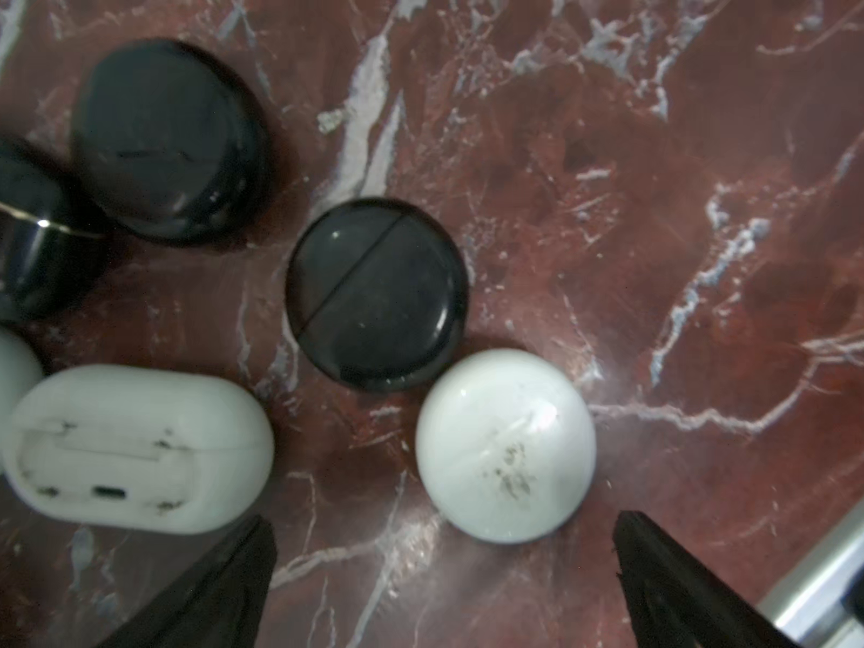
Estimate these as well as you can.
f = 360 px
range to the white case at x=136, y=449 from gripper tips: 8.1 cm
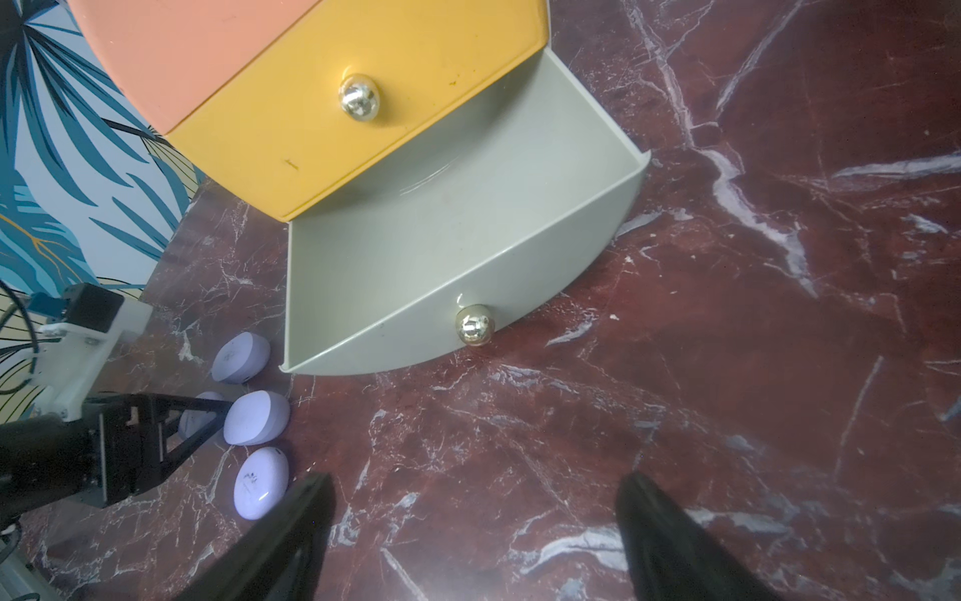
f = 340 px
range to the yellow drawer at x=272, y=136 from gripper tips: 21.6 cm
